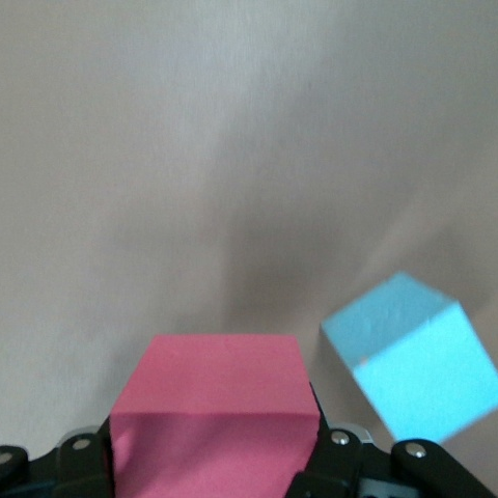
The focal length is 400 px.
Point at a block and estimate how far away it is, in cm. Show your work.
Pixel: (405, 339)
Edge pixels: (364, 394), (470, 325)
Span in pixels = √((470 - 364)² + (394 - 325)²) = 126 px
True span ≈ 6.0 cm
Depth = focal length · true span / span in pixels = 400 · 6.0 / 126 = 19.0 cm
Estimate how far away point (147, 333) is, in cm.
24.1
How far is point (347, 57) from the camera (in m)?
0.22
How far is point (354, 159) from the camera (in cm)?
22.8
